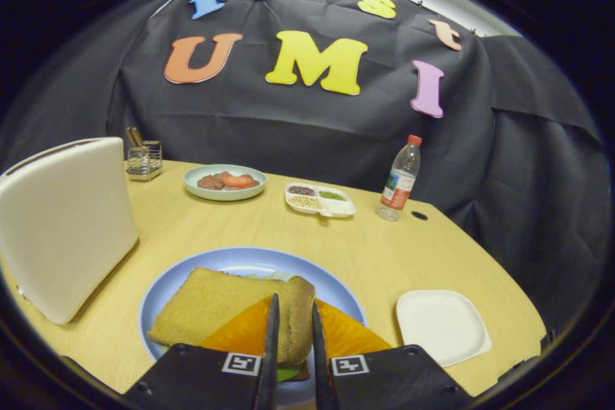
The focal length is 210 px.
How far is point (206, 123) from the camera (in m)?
0.653
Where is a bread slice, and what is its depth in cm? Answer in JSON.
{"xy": [182, 329], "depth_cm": 9.8}
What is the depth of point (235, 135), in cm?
68.6
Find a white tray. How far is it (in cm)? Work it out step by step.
Position in the image: (336, 208)
Endpoints: (284, 194), (355, 206)
Apparent size = √((355 − 284)² + (206 − 194)²) = 72 px
Actual size ≈ 16.9 cm
Distance from the camera = focal length × actual size ÷ apparent size = 210 × 16.9 ÷ 72 = 49.3 cm
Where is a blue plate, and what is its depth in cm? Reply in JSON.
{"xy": [237, 260], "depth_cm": 23.7}
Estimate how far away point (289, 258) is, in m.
0.244
